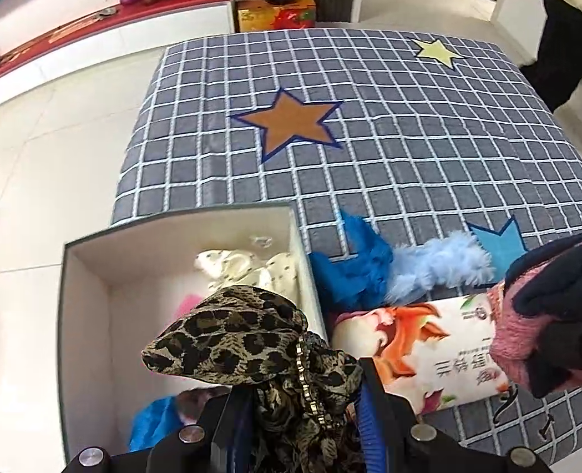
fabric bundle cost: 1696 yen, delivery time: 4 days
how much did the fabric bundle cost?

1696 yen

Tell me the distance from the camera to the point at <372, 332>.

I'd say 0.252 metres.

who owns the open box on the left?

can't tell from the photo

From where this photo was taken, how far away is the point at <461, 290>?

About 0.336 metres from the camera.

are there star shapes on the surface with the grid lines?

yes, there are

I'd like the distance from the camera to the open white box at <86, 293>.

Depth: 0.274 metres.

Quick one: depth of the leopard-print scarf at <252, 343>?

Its depth is about 0.096 metres.

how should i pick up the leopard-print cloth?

pinch a fold and lift gently

